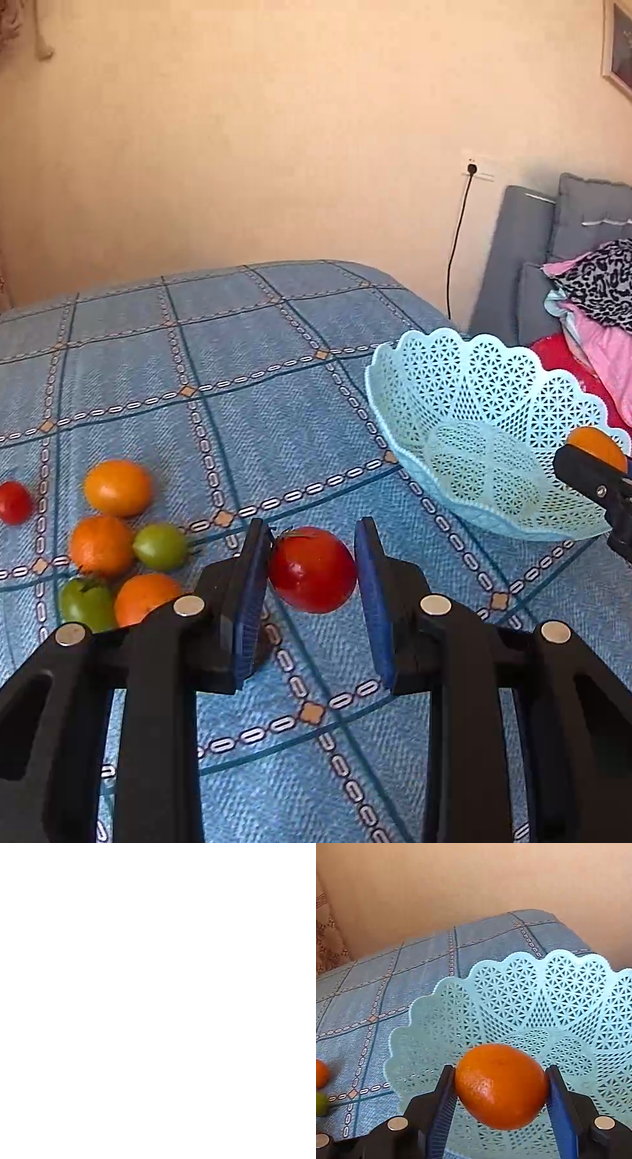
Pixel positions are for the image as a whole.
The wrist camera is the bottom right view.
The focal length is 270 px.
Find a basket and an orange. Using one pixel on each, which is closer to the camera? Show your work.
Basket: at (611, 1017), depth ≈ 22.8 cm
Orange: at (501, 1085), depth ≈ 10.1 cm
Depths: 10.1 < 22.8
Closer to the camera: orange
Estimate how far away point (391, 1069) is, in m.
0.175
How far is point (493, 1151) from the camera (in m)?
0.136
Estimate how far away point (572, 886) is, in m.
1.103
